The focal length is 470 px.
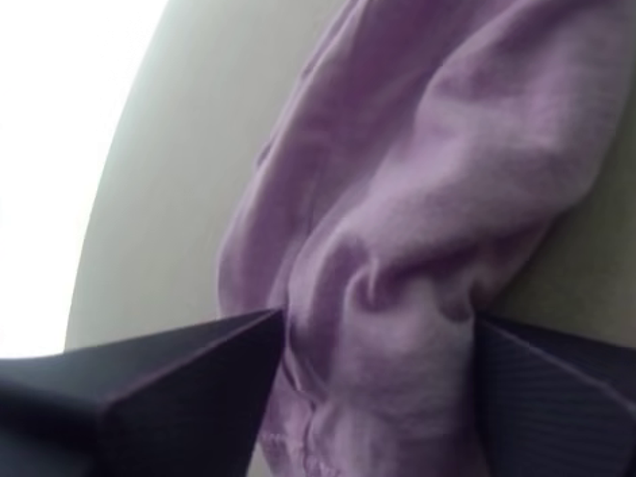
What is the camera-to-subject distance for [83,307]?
369mm

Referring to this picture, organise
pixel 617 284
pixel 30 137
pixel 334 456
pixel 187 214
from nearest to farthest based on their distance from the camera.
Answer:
pixel 617 284 < pixel 334 456 < pixel 187 214 < pixel 30 137

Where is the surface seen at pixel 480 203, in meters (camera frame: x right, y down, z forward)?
(0.032, -0.007, 0.089)

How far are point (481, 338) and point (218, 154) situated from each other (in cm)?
17.7

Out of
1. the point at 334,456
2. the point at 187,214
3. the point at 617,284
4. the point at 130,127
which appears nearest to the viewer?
the point at 617,284

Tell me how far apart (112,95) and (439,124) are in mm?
478

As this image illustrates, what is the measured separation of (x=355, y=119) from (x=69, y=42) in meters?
0.474

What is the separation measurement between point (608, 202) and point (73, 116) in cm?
53.7

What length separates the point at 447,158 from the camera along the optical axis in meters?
0.094

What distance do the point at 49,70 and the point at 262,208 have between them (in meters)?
0.456

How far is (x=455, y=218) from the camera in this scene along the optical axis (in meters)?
0.090

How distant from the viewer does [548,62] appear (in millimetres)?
84

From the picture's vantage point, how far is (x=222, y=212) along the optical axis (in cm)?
21.8

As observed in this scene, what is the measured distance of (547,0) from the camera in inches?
3.25

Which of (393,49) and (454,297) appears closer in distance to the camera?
(454,297)

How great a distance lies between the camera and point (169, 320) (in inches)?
9.42

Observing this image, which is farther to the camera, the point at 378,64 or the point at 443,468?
the point at 378,64

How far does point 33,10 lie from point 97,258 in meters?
0.303

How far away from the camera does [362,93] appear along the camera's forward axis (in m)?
0.121

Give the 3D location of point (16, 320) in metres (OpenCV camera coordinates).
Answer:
(-0.384, 0.110, 0.497)

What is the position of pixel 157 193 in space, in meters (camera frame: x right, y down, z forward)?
(-0.101, -0.027, 0.281)

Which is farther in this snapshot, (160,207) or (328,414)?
(160,207)

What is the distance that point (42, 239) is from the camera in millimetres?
496
